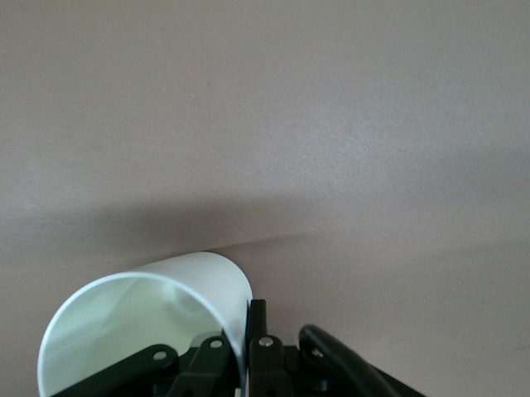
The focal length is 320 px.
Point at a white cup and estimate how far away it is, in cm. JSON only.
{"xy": [175, 299], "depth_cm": 19.4}
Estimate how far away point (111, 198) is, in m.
0.19
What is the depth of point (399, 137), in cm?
18.5
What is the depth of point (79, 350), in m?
0.14
